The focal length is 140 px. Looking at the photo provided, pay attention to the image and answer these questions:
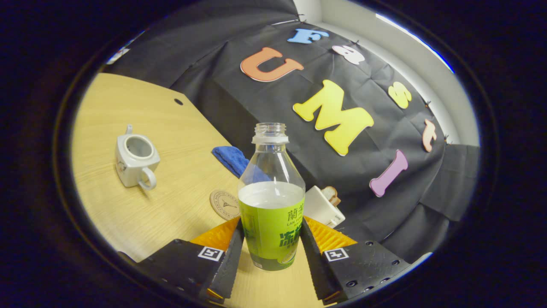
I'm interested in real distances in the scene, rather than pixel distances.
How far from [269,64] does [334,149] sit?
2.314ft

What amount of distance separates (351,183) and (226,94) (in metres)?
0.867

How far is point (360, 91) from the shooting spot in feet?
2.068

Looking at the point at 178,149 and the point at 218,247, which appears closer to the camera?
the point at 218,247

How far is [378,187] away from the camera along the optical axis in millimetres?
560

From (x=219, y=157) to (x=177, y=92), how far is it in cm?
81.4

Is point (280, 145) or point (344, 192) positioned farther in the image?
point (344, 192)

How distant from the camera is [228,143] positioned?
67.5cm

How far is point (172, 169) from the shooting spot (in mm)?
248

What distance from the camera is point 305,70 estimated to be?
0.669 metres

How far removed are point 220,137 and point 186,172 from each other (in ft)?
1.349

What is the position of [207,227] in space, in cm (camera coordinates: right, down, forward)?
(-12.1, 14.4, 19.6)

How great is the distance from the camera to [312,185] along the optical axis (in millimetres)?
623

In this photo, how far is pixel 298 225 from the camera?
0.345 ft

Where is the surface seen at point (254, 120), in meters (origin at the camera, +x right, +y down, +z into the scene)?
(-0.103, -0.213, 0.668)

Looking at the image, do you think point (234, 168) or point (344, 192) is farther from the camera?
point (344, 192)

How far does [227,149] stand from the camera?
0.512 metres
